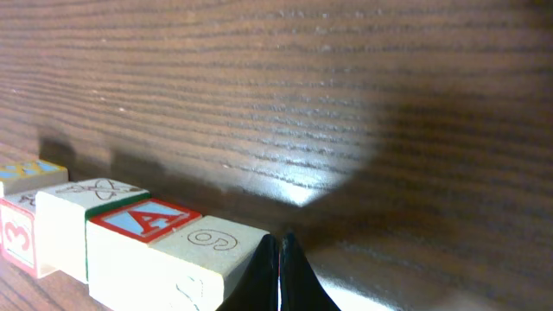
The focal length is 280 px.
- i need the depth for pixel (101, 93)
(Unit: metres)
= 0.128
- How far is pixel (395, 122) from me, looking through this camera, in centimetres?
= 7.9
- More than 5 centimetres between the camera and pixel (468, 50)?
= Yes
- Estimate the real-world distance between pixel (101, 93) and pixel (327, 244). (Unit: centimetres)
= 11.9
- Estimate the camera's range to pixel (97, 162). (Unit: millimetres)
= 136
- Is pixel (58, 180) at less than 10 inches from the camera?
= Yes
